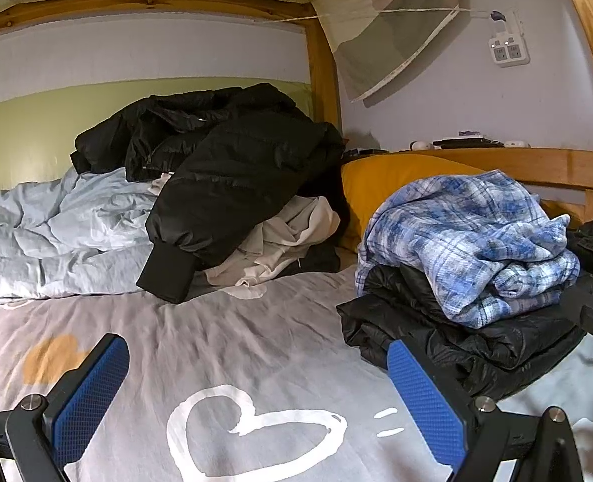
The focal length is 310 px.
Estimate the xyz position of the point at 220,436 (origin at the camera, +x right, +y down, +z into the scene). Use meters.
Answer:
(-0.052, 0.144, 0.188)

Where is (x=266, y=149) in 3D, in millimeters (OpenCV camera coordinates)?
(-58, -187, 610)

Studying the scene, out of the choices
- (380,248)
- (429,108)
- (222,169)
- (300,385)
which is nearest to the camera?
(300,385)

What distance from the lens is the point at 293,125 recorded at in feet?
2.286

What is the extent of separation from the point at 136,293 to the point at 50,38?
934 mm

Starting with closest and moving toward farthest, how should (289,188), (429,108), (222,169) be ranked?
(222,169) < (289,188) < (429,108)

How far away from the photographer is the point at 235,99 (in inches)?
29.82

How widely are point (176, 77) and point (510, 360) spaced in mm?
1061

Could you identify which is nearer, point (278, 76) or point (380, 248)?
point (380, 248)

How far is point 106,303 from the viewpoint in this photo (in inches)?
17.30

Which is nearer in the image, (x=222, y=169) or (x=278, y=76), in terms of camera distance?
(x=222, y=169)

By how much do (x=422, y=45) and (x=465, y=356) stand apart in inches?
30.64

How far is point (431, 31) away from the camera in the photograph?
60.1cm

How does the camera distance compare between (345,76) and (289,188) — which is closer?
(289,188)

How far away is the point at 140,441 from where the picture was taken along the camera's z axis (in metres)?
0.172

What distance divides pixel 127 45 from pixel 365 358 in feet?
3.528

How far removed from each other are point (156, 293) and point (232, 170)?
26.0 cm

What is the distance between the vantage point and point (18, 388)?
197 millimetres

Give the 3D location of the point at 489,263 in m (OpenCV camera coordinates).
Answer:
(0.148, 0.015, 0.200)

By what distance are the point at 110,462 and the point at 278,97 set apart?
35.62 inches

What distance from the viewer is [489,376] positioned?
170 millimetres

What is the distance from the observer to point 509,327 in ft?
0.608

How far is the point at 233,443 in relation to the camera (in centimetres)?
18.1
